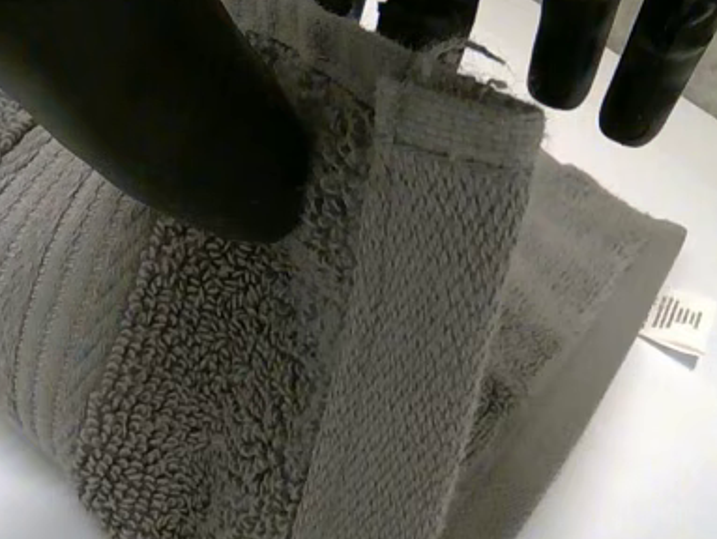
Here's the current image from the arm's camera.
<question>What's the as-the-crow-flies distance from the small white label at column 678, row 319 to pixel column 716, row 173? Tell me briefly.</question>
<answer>About 23.2 centimeters apart.</answer>
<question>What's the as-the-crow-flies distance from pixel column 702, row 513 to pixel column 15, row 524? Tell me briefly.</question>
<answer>About 19.3 centimeters apart.</answer>
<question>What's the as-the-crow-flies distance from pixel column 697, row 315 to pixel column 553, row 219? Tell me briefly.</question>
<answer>About 7.4 centimeters apart.</answer>
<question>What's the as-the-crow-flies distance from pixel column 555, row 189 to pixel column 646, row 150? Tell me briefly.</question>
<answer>About 16.6 centimeters apart.</answer>
